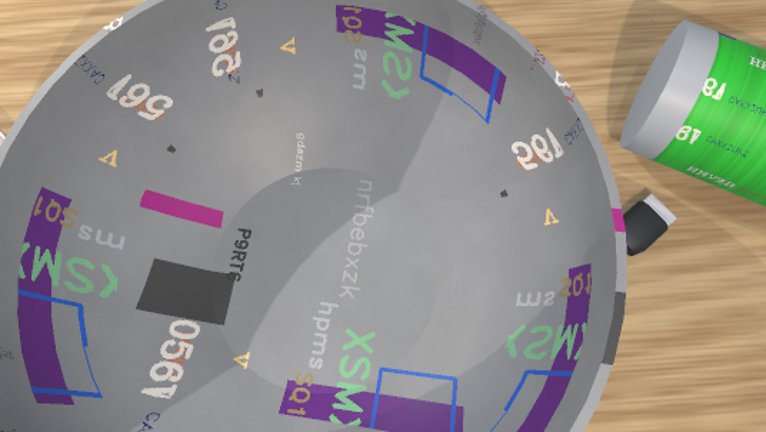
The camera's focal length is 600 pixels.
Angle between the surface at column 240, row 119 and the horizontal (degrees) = 39
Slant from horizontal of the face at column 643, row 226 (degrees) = 0
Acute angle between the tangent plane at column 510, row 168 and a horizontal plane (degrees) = 50
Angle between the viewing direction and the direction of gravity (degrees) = 16
